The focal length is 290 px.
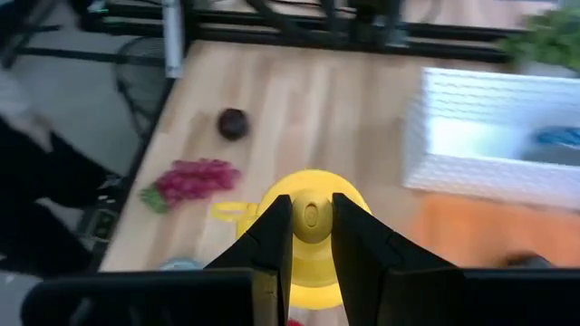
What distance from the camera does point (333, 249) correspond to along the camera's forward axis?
9.6 cm

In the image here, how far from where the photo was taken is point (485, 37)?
23.10 inches

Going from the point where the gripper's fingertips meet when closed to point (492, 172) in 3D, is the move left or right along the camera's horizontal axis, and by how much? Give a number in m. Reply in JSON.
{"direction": "right", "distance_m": 0.254}

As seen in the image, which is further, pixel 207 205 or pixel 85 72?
pixel 85 72

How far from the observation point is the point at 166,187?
44.3cm

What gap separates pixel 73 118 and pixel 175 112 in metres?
1.459

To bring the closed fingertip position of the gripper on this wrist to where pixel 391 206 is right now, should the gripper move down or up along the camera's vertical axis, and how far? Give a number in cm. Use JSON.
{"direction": "down", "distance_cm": 5.3}

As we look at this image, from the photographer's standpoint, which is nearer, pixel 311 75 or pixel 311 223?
pixel 311 223

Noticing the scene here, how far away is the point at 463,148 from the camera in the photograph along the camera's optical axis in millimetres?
488

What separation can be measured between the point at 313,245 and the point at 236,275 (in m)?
0.079

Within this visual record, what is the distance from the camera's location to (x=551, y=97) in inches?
16.79

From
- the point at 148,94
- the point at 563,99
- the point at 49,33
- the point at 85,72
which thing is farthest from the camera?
the point at 49,33

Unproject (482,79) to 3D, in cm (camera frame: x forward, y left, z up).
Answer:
(41.8, -27.8, 11.8)

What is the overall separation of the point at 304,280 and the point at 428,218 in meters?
0.394

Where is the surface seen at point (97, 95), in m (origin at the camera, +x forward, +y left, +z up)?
(1.695, 1.109, 0.382)

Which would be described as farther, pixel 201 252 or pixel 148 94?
pixel 148 94

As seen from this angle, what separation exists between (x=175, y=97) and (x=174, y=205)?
0.229 metres

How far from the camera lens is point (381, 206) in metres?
0.461

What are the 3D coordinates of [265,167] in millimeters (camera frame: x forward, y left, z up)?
(502, 38, -10)

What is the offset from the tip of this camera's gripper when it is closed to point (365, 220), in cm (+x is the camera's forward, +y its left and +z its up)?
(-2.6, -1.1, 0.2)

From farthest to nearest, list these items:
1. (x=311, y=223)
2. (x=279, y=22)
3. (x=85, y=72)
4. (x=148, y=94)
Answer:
(x=85, y=72), (x=148, y=94), (x=279, y=22), (x=311, y=223)

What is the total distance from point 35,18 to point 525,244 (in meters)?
2.860

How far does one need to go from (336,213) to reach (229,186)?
40.2 centimetres

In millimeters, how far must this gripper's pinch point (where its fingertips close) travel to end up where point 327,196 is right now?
8

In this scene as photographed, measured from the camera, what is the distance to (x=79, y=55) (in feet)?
6.079

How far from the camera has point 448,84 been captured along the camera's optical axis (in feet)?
1.442

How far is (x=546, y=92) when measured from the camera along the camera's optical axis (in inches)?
16.53
